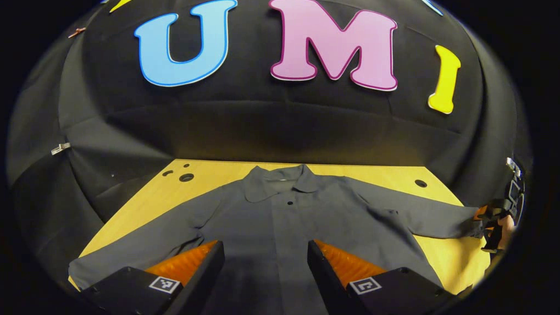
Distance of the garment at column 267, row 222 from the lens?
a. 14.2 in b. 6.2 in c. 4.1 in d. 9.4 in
a.
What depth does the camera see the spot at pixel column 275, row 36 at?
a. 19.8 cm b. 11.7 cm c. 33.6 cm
c.
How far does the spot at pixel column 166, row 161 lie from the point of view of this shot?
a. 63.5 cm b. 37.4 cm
a.
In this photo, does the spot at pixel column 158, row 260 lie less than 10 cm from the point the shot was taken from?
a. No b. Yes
a.
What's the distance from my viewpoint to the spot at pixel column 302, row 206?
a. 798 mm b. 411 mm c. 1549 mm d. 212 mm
b.
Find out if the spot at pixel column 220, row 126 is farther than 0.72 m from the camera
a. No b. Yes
a.
